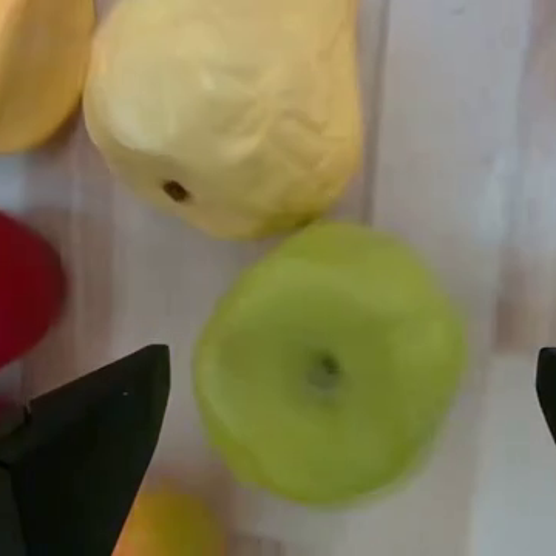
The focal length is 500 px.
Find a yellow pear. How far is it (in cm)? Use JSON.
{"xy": [223, 116], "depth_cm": 11.3}
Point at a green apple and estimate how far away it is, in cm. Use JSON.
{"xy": [309, 315], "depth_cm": 11.4}
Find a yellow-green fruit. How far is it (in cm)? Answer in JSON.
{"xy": [172, 527], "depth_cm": 15.5}
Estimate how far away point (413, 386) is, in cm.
11.3
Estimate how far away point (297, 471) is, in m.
0.119
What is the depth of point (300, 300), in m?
0.114
